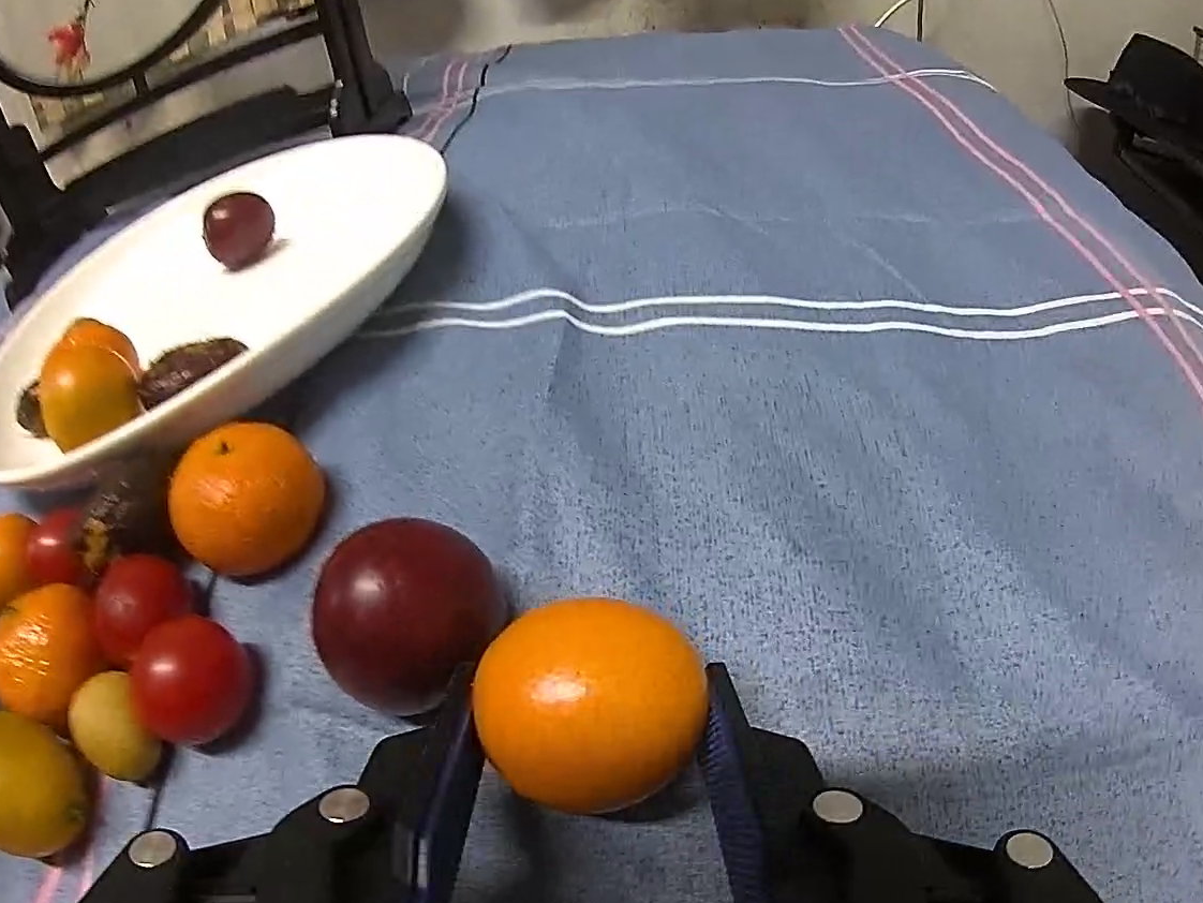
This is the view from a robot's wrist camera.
### To reach the dark plum at 402,611, does the orange at 591,701 need to go left or right, judging by the image?
A) right
B) left
B)

### Does the orange at 591,701 have a width below 20 mm?
A) Yes
B) No
B)

